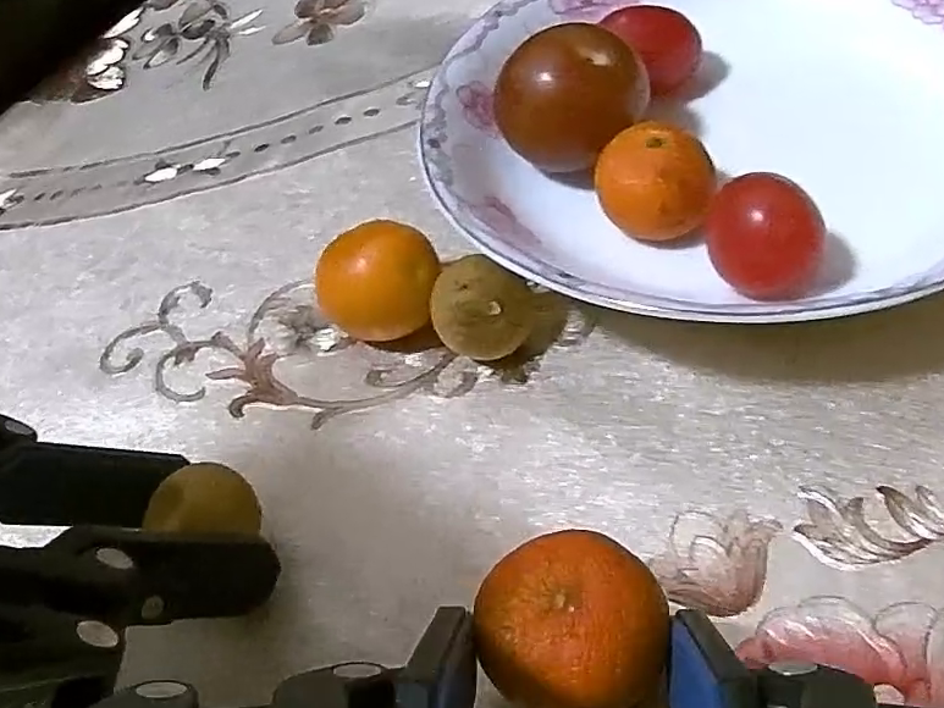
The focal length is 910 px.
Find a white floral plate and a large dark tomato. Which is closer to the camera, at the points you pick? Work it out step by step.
White floral plate: at (866, 66), depth ≈ 25.4 cm
Large dark tomato: at (574, 88), depth ≈ 22.0 cm
Compare the depths: 22.0 < 25.4
Closer to the camera: large dark tomato
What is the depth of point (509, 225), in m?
0.22
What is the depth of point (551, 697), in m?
0.13
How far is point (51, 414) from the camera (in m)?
0.24
